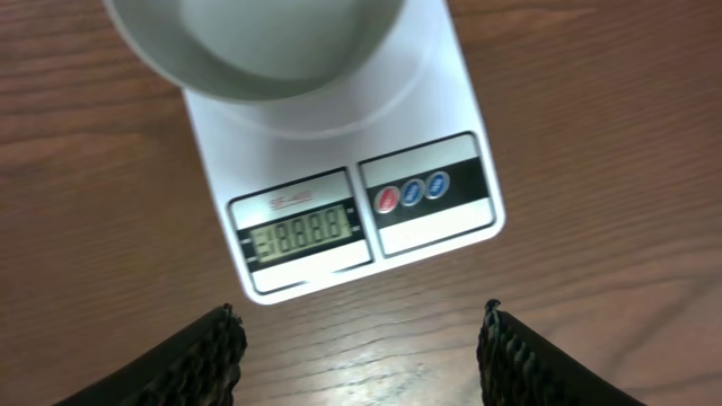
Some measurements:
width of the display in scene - 1.9 cm
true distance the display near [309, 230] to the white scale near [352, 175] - 3.8 cm
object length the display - 5.3 cm
